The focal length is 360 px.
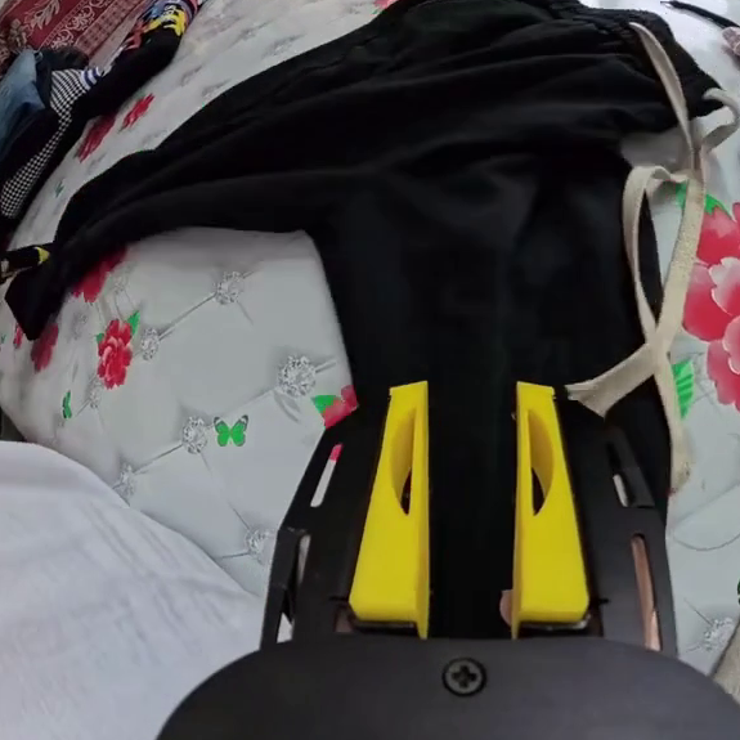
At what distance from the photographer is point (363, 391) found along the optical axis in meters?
0.258

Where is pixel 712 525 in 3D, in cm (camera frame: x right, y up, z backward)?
(24.2, -11.3, -16.4)

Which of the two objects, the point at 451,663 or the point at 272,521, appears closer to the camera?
the point at 451,663

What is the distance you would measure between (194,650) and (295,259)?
0.387 meters

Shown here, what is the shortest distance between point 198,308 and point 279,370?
11.7cm

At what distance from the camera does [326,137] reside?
11.49 inches

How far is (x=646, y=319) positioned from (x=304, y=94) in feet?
1.249

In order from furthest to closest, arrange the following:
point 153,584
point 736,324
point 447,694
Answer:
point 153,584
point 736,324
point 447,694

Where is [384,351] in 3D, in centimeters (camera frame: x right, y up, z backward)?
(1.0, 1.3, -25.6)

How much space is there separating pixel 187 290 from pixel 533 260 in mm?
317

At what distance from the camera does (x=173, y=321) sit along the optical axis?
13.46 inches

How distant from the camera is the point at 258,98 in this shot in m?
0.340

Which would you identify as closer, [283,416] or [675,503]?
[675,503]

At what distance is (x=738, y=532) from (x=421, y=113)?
1.402ft

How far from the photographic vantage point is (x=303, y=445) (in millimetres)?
274

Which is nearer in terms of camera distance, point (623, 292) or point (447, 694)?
point (447, 694)

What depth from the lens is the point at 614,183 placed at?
8.42 inches

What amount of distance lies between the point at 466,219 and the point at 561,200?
0.075 meters

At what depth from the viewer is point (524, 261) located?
0.757 feet

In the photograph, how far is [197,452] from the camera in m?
0.307

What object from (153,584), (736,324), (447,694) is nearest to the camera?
(447,694)

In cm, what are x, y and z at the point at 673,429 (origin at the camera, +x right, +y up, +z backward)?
(20.0, -3.8, -18.0)

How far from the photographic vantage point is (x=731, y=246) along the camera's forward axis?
18.3cm
